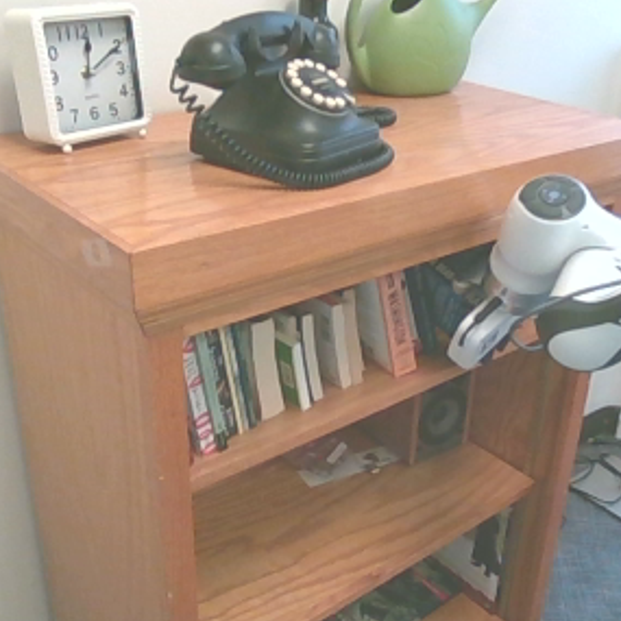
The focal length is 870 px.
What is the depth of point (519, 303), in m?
1.03
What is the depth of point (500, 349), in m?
1.22
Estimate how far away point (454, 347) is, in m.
1.08
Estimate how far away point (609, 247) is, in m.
0.94
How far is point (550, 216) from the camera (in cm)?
91.5
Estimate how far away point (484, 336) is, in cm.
104.9
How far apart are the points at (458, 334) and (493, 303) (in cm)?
5.7
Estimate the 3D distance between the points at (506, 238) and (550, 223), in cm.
6.6
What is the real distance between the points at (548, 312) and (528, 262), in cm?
7.5
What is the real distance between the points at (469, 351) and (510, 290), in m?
0.09
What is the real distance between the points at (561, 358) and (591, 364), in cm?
3.2
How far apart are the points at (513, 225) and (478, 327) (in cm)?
14.9
